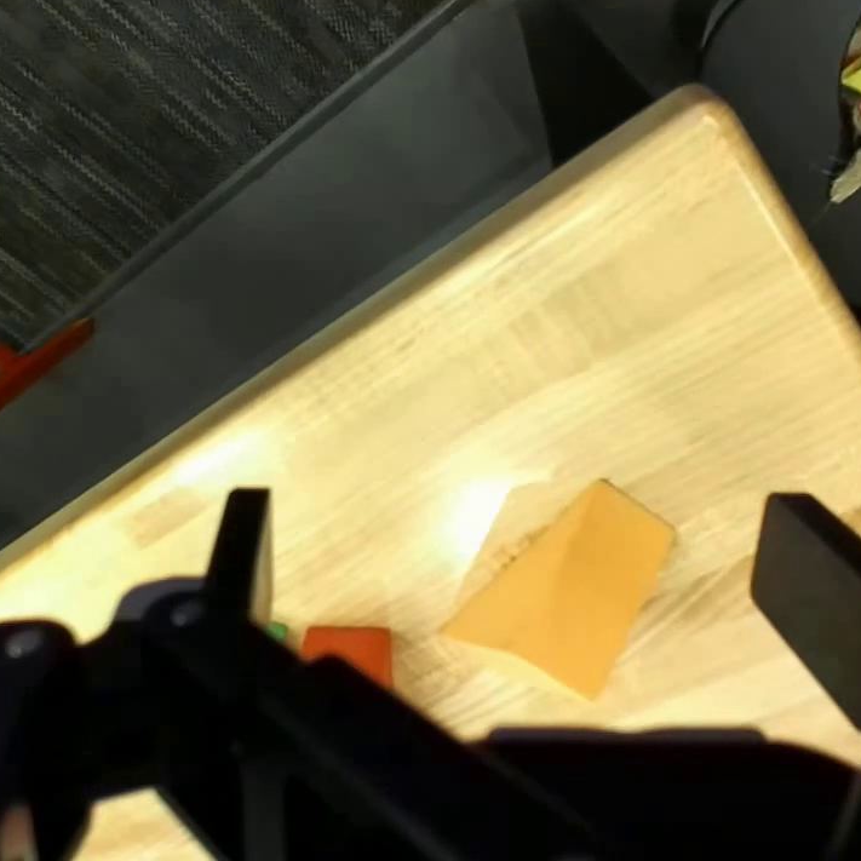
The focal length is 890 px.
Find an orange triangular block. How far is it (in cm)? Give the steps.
Pixel: (550, 614)
Opposite edges: (523, 658), (611, 487)
Span in the image = √((611 − 523)² + (658 − 487)²) = 192 px
Physical span ≈ 7.2 cm
Depth = focal length × physical span / span in the image = 890 × 7.2 / 192 = 33.4 cm
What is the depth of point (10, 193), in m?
1.36
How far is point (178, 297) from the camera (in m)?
1.42
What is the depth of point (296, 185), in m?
1.30
